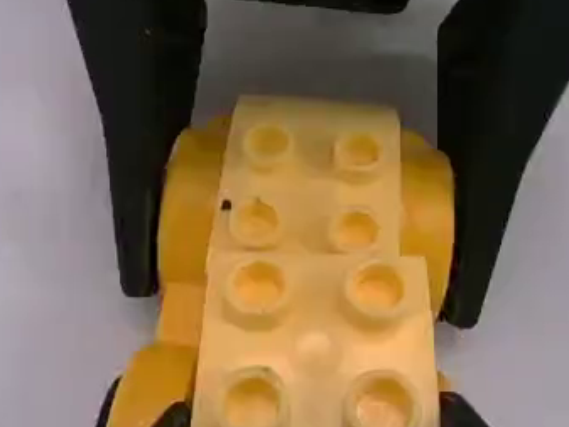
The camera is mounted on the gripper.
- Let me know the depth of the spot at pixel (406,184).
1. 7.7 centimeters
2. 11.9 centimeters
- 2. 11.9 centimeters
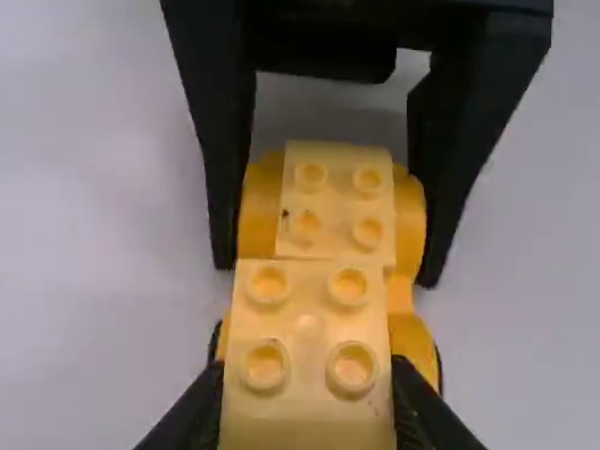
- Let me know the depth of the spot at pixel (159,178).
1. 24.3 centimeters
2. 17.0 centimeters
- 2. 17.0 centimeters
